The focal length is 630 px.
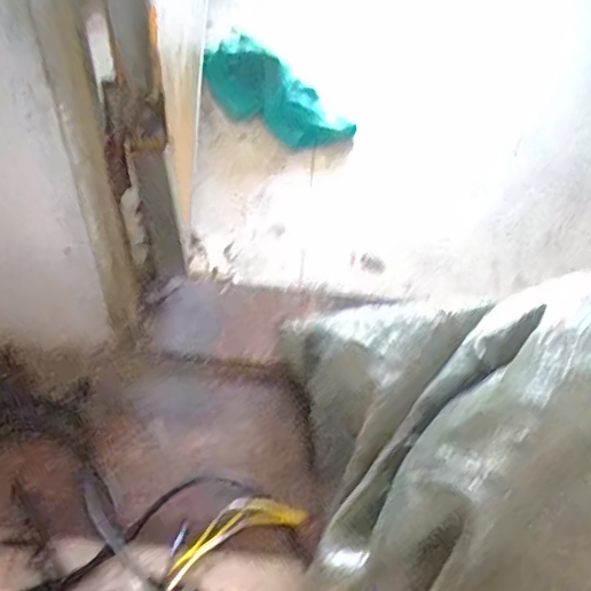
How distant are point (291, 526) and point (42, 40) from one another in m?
0.45

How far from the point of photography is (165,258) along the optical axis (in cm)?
70.5

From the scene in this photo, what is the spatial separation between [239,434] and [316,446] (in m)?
0.09

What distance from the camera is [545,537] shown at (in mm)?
407

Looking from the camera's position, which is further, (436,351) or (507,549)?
(436,351)

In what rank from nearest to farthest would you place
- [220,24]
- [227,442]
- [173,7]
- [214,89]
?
[227,442] → [173,7] → [214,89] → [220,24]

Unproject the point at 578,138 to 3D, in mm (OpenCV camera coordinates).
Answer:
(452, -251, 1010)

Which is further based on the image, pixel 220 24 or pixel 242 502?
pixel 220 24

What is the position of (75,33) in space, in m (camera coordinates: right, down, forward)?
(-0.168, -0.199, 0.482)

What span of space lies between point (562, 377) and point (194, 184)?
0.57 m

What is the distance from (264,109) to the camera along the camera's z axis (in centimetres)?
95.8

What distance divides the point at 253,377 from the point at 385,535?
27.3 cm

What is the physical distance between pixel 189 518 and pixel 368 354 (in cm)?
22.1

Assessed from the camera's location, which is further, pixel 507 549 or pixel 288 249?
pixel 288 249

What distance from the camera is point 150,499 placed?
584 mm

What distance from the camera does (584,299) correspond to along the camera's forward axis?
1.559 feet

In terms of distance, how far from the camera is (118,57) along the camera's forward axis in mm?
521

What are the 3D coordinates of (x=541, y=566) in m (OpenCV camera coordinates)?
(0.154, 0.170, 0.397)

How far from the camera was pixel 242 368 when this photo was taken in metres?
0.69

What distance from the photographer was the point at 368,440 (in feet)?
1.82

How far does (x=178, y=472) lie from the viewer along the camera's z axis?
0.61m

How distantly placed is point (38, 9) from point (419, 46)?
3.281 ft

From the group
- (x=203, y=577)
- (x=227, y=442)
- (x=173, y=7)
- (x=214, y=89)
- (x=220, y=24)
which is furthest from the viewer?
(x=220, y=24)
